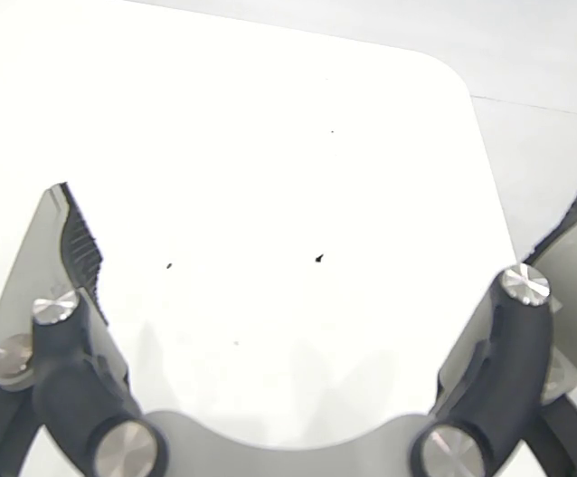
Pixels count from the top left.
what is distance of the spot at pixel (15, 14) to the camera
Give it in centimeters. 35.4
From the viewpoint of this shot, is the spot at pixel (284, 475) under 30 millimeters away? nope
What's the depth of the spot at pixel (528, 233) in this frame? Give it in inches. 43.1
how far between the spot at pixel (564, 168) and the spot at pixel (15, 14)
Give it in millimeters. 1352
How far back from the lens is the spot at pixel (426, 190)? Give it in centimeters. 32.6
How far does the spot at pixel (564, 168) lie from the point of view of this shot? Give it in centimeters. 120.9
